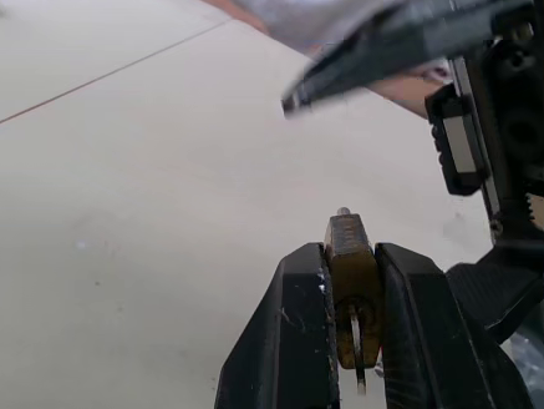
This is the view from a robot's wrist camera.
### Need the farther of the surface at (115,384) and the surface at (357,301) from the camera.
the surface at (115,384)

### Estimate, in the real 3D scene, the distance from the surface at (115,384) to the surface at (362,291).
148 mm

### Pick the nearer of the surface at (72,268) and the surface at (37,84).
the surface at (72,268)

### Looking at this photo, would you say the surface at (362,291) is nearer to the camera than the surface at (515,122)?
yes

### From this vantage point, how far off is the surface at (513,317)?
133 mm

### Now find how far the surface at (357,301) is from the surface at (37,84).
335 mm

